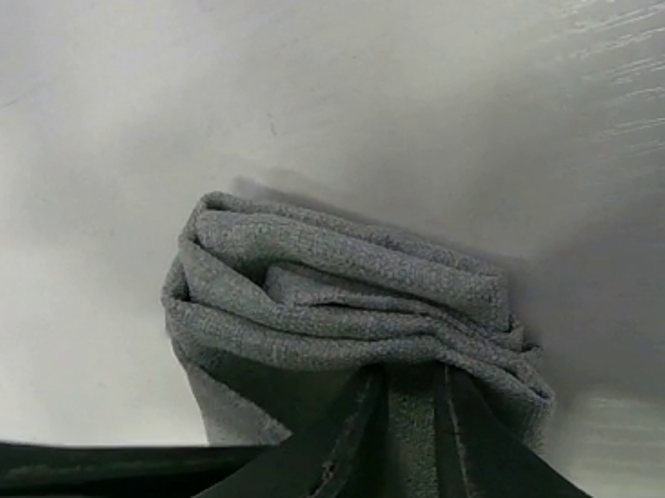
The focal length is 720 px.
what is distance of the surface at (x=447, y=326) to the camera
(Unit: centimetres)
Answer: Close to 13.2 centimetres.
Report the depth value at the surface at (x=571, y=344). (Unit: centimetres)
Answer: 13.0 centimetres or so.
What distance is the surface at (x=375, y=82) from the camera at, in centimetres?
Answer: It's about 12.9 centimetres away.
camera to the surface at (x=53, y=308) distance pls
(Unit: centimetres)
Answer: About 27.7 centimetres from the camera.
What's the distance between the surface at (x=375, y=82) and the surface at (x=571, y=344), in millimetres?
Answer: That's roughly 60 millimetres.
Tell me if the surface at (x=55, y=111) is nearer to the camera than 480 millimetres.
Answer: Yes
